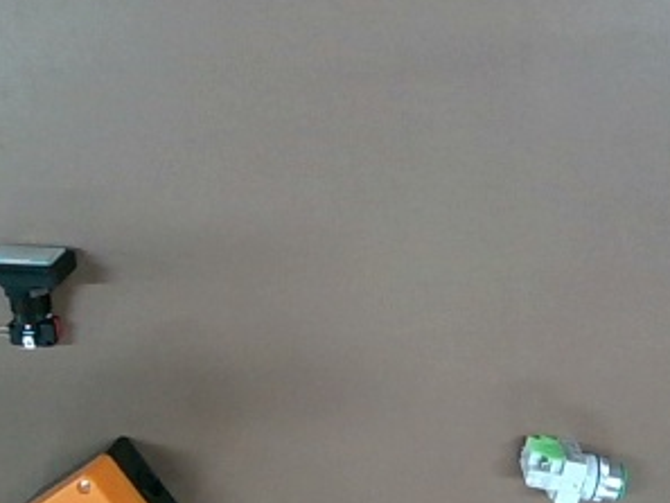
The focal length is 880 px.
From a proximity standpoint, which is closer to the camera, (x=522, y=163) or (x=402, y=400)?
(x=522, y=163)

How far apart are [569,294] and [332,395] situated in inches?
6.43

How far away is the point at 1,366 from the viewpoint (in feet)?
1.916

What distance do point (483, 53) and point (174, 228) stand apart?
21.8 centimetres

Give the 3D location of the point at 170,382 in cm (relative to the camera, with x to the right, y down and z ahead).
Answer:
(-10.4, 8.4, 57.4)

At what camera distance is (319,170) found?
53.7 cm

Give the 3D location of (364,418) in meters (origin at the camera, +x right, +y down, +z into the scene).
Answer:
(0.020, 0.107, 0.564)

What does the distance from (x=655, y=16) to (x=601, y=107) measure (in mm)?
61

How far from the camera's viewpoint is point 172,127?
542 millimetres

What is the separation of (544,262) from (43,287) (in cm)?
30.1

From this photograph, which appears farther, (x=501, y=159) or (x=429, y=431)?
(x=429, y=431)

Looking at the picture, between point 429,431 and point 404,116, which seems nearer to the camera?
point 404,116

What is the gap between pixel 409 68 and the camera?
0.519 meters

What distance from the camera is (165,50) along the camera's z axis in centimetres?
53.4

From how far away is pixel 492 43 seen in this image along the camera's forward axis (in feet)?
1.677

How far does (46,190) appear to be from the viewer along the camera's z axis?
1.833ft

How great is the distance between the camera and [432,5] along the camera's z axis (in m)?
0.511

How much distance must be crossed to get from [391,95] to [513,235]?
0.113 m

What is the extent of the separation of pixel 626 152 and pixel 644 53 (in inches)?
2.34

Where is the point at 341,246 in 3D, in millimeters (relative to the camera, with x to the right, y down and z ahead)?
(5, -3, 544)

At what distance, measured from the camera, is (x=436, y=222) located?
1.753 ft
